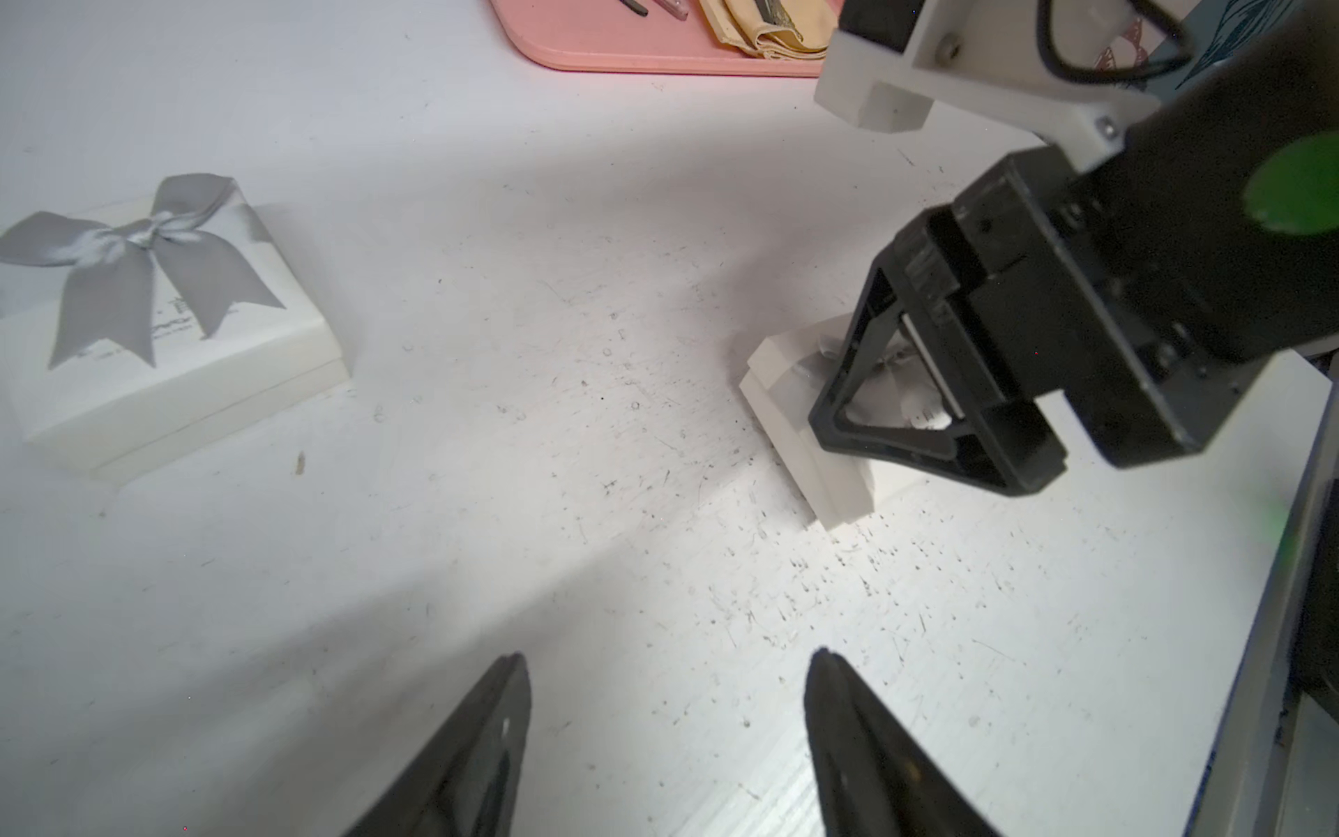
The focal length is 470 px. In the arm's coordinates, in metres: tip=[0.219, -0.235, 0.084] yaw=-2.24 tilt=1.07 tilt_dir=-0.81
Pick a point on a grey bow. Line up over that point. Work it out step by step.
Grey bow: at (111, 303)
Spot straight below the gripper: (612, 702)
Offset right in the picture ≈ -0.159 m
Offset up in the picture ≈ 0.090 m
Picture right, in the arm's axes = (cos(yaw), sin(yaw)) = (cos(-2.24), sin(-2.24)) = (-0.620, -0.784)
Picture up, in the arm's axes = (-sin(yaw), cos(yaw)) = (0.784, -0.620)
Move = offset right * picture right + offset up * picture up = -0.159 * (-0.620, -0.784) + 0.090 * (0.784, -0.620) = (0.169, 0.069) m
New position = tip + move = (0.219, -0.235) + (0.169, 0.069) = (0.388, -0.166) m
Distance to move = sqrt(0.169^2 + 0.069^2) = 0.183 m
Lined up before moving (within 0.02 m)? 0.183 >= 0.02, so no
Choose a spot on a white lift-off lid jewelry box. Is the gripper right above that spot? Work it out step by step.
White lift-off lid jewelry box: at (805, 427)
Spot straight below the gripper: (612, 702)
Offset right in the picture ≈ 0.069 m
Offset up in the picture ≈ 0.089 m
Picture right, in the arm's axes = (cos(yaw), sin(yaw)) = (cos(-2.24), sin(-2.24)) = (-0.620, -0.784)
Picture up, in the arm's axes = (-sin(yaw), cos(yaw)) = (0.784, -0.620)
Move = offset right * picture right + offset up * picture up = 0.069 * (-0.620, -0.784) + 0.089 * (0.784, -0.620) = (0.027, -0.109) m
New position = tip + move = (0.219, -0.235) + (0.027, -0.109) = (0.246, -0.344) m
Distance to move = sqrt(0.027^2 + (-0.109)^2) = 0.112 m
Lined up (within 0.02 m)? 0.112 >= 0.02, so no
